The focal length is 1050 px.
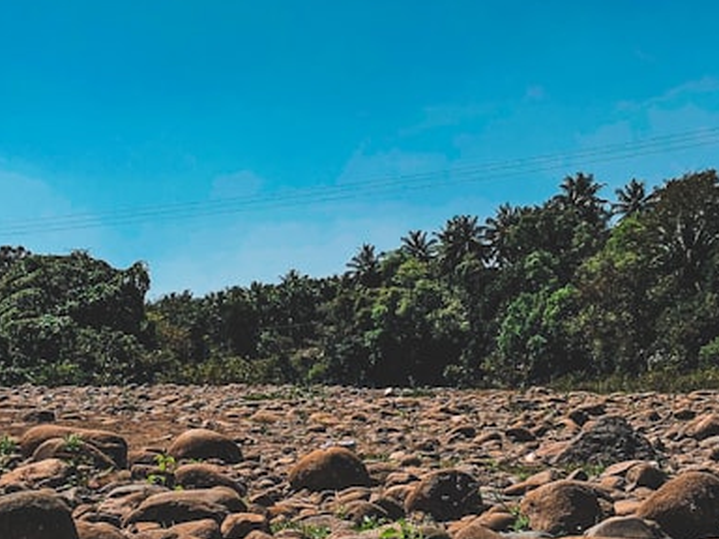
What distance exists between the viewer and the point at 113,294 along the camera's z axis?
1237 inches

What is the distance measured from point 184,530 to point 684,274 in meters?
40.5

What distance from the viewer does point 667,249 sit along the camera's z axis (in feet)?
144

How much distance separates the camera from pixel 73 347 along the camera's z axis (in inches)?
1141

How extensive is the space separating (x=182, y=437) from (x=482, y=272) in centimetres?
4338

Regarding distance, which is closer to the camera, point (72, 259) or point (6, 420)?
point (6, 420)

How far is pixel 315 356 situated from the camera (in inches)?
1938

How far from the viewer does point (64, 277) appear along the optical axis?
31.8 m

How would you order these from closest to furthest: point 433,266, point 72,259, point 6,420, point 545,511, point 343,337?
point 545,511 < point 6,420 < point 72,259 < point 343,337 < point 433,266

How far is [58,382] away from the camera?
27.4 meters

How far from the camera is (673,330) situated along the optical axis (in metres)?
40.7

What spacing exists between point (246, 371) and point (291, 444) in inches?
1136

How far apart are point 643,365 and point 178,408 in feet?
95.6

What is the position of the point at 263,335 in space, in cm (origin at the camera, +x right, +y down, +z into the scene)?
(-481, 333, 5187)

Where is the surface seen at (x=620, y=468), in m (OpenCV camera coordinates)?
(2.08, 1.60, 8.44)

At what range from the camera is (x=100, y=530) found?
499 cm

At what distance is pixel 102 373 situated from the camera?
28846mm

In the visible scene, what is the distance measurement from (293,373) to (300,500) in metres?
41.3

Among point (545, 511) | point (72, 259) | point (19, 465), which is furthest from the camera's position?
point (72, 259)

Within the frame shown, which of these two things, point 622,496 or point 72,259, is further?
point 72,259

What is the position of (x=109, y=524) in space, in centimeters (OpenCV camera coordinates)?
(-130, 133, 536)

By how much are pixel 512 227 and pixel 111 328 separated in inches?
1168

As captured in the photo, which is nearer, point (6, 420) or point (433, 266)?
point (6, 420)
